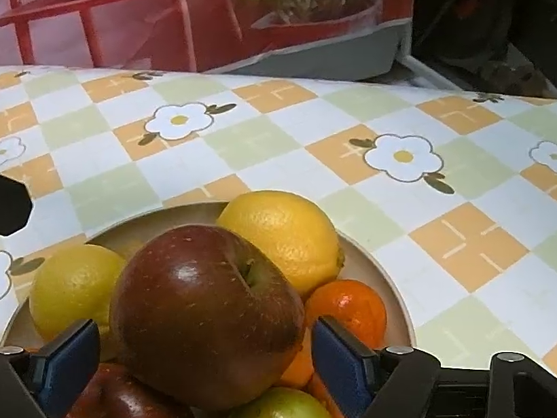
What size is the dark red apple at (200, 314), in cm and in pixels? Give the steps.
True span ≈ 5.9 cm
Endpoints: (123, 271), (288, 363)
Span in pixels = √((288 − 123)² + (363 − 271)²) = 189 px
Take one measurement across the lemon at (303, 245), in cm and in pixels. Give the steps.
True span ≈ 5.9 cm
Endpoints: (243, 194), (337, 275)
Span in pixels = √((337 − 243)² + (275 − 194)²) = 124 px
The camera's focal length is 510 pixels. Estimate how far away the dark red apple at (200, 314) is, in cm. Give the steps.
Depth = focal length × true span ÷ span in pixels = 510 × 5.9 ÷ 189 = 15.9 cm
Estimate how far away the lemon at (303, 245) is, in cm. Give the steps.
Depth = focal length × true span ÷ span in pixels = 510 × 5.9 ÷ 124 = 24.3 cm
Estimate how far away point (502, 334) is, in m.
0.220
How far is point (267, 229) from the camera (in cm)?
22.9
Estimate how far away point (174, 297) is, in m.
0.148
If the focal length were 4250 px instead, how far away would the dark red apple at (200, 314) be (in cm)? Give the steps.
Depth = focal length × true span ÷ span in pixels = 4250 × 5.9 ÷ 189 = 132.7 cm
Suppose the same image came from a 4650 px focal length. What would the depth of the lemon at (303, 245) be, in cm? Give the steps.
Depth = focal length × true span ÷ span in pixels = 4650 × 5.9 ÷ 124 = 221.2 cm
